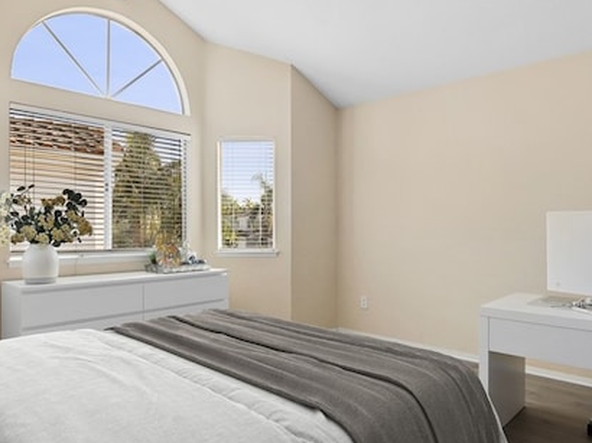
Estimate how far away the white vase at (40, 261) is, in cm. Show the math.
Edge pixels: (40, 243), (40, 284)
True size ≈ 27.1 cm
Apparent size = 284 - 243 = 41 px
Focal length ≈ 450 px
Distance = focal length * true size / apparent size = 450 * 27.1 / 41 = 297.4 cm
